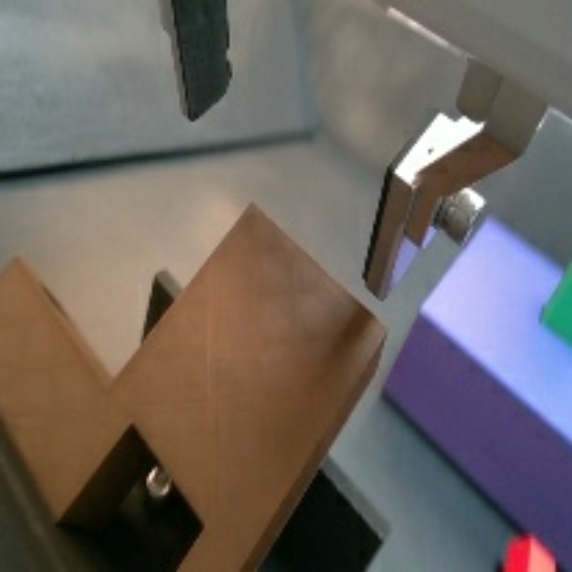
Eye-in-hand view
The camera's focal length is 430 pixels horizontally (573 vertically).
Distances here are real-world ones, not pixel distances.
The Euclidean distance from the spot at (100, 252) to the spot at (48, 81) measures 11.0 cm.
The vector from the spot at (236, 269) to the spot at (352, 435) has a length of 13.0 cm.
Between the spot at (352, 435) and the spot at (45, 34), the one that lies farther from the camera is the spot at (45, 34).
